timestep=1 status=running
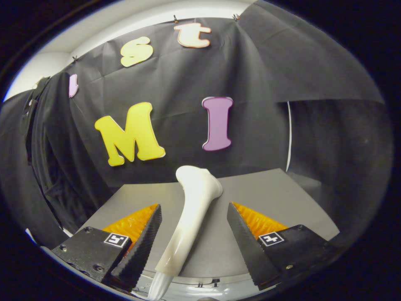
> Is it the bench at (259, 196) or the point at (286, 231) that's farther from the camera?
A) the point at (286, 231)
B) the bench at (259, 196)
B
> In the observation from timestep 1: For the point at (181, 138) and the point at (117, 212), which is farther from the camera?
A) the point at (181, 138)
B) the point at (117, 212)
A
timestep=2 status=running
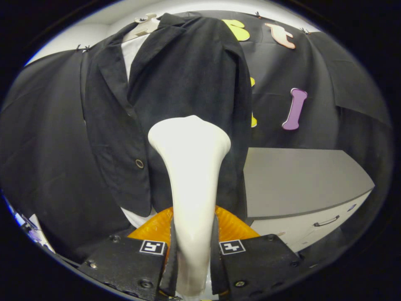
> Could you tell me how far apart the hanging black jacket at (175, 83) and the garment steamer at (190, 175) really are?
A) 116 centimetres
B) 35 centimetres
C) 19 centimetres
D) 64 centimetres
C
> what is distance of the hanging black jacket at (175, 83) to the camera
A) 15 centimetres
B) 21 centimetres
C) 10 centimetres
B
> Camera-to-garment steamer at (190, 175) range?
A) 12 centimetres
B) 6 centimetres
A
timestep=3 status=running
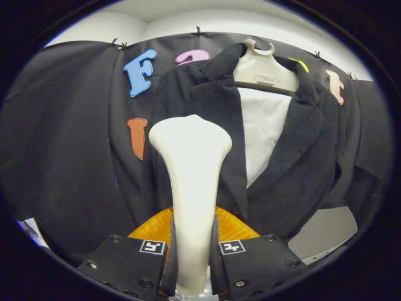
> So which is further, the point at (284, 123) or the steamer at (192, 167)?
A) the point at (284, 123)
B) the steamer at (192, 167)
A
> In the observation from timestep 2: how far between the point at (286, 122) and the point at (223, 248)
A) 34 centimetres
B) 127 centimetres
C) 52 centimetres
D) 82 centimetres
D
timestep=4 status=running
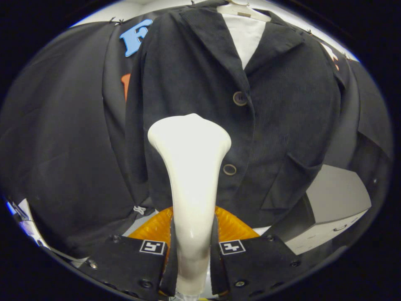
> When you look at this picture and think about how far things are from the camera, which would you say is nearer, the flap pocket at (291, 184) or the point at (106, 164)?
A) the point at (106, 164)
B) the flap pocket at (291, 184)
B
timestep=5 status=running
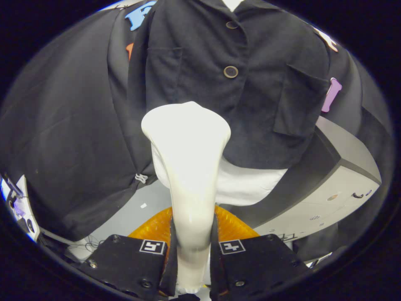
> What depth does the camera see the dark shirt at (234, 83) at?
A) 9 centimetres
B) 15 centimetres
B
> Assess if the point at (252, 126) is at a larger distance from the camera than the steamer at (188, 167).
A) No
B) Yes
B
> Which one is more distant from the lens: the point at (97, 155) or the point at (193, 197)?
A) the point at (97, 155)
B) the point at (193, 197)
A
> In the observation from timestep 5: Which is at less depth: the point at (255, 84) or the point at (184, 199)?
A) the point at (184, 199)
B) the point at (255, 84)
A
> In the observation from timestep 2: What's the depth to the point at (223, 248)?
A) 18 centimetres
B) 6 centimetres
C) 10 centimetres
B
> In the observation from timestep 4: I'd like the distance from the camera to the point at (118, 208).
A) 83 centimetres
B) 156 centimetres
A
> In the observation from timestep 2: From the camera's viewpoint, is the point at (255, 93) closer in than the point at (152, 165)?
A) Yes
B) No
B
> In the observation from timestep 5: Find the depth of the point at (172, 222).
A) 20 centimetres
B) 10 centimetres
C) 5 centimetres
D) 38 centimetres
B
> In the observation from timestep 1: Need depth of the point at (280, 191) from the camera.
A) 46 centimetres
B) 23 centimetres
B
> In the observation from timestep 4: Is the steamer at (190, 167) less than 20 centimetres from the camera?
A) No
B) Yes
B
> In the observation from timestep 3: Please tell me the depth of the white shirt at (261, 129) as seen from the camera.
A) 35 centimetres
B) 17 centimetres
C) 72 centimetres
B
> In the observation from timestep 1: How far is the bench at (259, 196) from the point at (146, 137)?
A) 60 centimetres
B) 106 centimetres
A
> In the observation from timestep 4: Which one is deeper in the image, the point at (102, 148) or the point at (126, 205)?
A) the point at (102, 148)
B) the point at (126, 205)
B
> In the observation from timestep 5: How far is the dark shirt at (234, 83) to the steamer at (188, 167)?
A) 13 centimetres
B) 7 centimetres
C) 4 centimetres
A
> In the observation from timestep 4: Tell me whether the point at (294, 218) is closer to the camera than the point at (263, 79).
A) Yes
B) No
B
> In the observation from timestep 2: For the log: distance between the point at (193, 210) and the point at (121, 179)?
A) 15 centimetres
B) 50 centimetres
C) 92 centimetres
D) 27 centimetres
D
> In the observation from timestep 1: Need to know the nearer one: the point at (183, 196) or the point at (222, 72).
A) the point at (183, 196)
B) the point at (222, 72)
A
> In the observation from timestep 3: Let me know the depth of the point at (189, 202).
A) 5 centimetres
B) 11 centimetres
B
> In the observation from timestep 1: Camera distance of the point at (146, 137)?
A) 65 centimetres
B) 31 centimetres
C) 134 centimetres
A
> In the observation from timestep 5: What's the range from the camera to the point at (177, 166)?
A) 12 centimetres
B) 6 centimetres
A
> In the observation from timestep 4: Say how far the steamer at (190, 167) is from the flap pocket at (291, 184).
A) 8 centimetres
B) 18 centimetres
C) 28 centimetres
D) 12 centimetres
B
